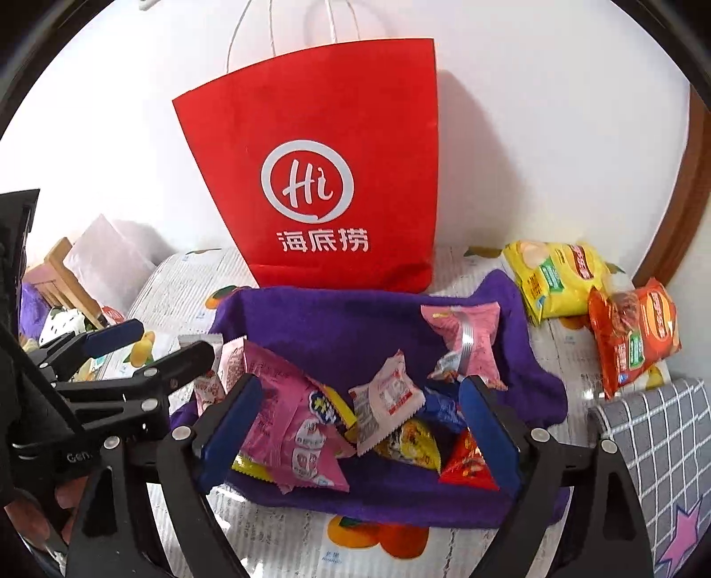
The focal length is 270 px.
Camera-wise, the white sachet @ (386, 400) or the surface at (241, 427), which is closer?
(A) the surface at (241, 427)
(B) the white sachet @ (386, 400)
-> A
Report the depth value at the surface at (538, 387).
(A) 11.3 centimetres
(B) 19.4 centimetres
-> B
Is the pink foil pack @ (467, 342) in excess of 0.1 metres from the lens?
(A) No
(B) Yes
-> B
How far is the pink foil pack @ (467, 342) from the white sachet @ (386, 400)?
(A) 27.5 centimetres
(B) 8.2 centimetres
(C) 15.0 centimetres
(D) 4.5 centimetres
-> B
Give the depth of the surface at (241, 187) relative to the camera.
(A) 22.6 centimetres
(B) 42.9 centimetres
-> A
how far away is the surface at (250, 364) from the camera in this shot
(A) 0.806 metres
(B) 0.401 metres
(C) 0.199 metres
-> C
